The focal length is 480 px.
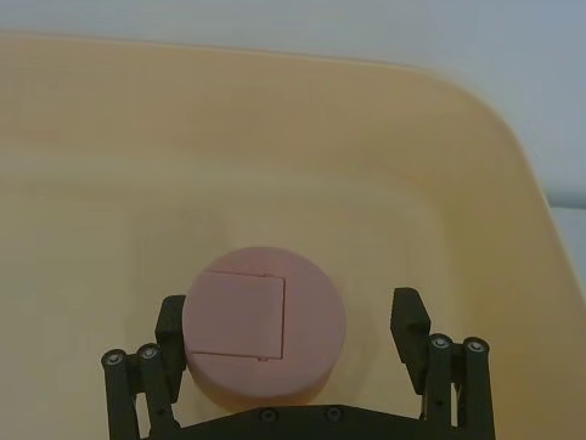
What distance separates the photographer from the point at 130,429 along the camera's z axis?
0.125 metres

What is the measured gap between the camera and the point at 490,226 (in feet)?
0.777

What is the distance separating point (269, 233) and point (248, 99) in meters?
0.071

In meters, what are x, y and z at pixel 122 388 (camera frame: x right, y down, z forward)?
(-0.050, 0.050, 0.138)

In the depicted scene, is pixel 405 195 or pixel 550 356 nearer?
pixel 550 356

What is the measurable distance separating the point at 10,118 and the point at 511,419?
0.939ft

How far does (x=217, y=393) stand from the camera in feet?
0.501

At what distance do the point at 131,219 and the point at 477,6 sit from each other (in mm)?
223

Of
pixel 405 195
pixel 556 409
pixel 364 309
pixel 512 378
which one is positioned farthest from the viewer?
pixel 405 195

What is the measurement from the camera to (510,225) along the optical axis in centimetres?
22.4

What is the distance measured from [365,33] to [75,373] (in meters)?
0.234

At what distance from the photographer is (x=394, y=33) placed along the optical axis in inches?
10.87

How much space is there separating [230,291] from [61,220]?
0.132 meters

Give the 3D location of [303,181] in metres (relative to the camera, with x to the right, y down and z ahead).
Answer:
(0.006, -0.022, 0.270)

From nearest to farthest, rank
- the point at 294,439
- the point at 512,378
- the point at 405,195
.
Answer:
the point at 294,439
the point at 512,378
the point at 405,195

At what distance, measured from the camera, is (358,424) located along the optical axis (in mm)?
113

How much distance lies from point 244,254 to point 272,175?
10.6 cm

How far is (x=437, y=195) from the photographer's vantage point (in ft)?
0.877

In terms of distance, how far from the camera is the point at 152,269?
237 mm

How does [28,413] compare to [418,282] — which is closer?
[28,413]

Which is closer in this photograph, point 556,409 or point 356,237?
point 556,409

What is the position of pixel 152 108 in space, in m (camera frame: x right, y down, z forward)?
(-0.075, -0.059, 0.251)

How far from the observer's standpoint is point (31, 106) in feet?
0.810
